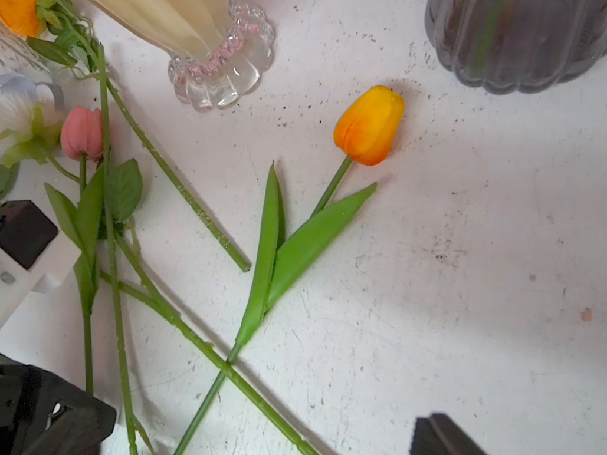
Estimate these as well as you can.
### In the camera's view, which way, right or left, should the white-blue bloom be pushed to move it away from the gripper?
left

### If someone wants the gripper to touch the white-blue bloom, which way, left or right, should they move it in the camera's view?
left

